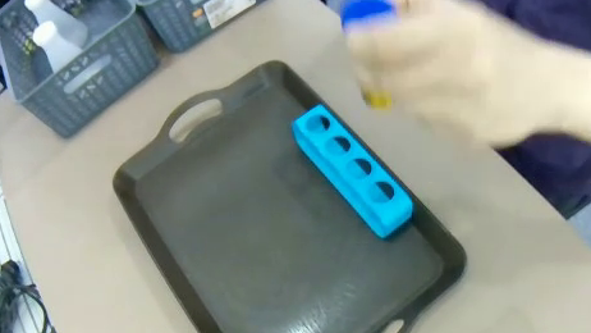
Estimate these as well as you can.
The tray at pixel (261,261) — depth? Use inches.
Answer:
21.1 inches from the camera.
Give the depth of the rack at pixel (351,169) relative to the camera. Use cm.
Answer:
Estimated at 50.7 centimetres.
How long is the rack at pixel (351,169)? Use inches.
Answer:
7.0 inches, roughly.
